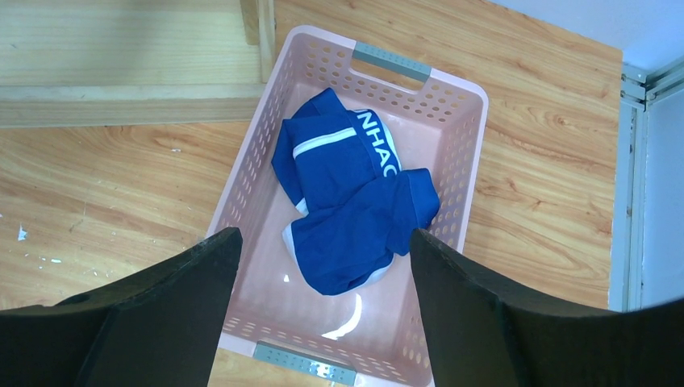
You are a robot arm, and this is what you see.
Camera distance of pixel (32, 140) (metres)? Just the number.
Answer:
0.351
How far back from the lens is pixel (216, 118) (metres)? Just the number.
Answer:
0.378
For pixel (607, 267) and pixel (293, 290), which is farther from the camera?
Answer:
pixel (607, 267)
